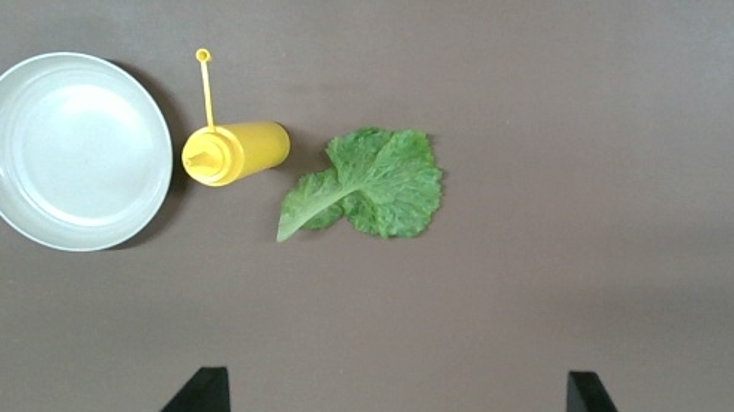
### To stop the yellow squeeze bottle at column 221, row 153 from being pushed sideways into the green lettuce leaf, which side of the yellow squeeze bottle at column 221, row 153 should a stopper go on, left or right, as the camera sees it?
right

### Would moving the yellow squeeze bottle at column 221, row 153 leftward in the camera view bring it horizontally closer to the green lettuce leaf?
no

